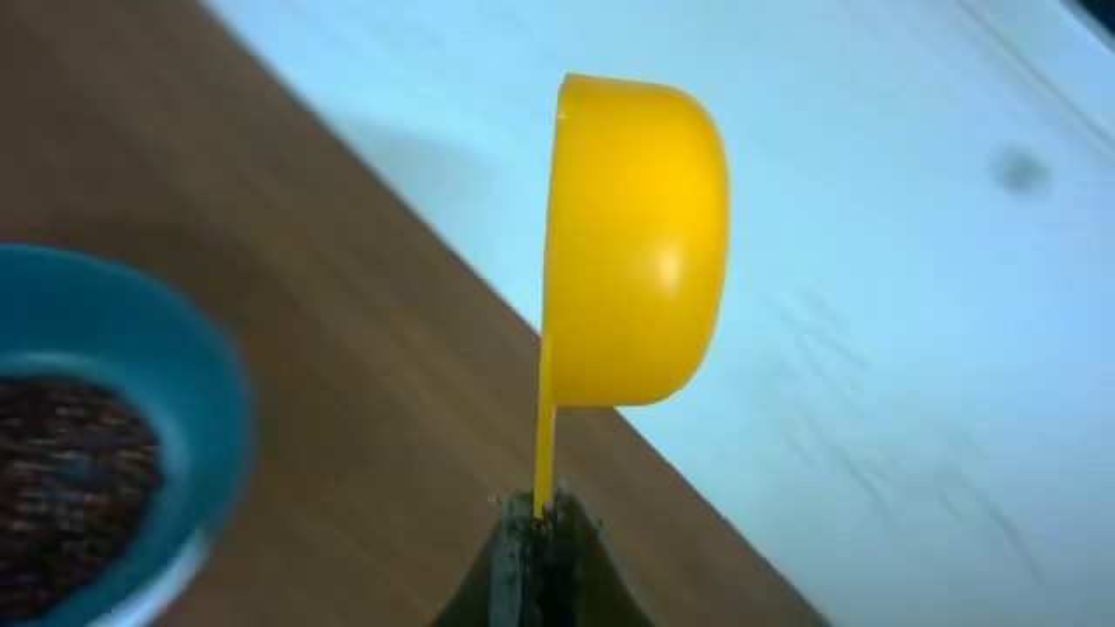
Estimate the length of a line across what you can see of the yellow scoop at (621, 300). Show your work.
Real size: about 3.1 cm
Edges: (544, 295), (718, 307)
Size in pixels = sqrt((718 - 544)^2 + (307 - 295)^2) = 174 px
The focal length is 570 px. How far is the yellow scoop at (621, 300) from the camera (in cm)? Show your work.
Depth = focal length * real size / size in pixels = 570 * 3.1 / 174 = 10.2 cm
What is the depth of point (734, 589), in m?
0.479
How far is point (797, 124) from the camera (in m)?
0.333
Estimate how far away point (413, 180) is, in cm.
50.6
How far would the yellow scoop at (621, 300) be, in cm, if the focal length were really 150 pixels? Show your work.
Depth = focal length * real size / size in pixels = 150 * 3.1 / 174 = 2.7 cm
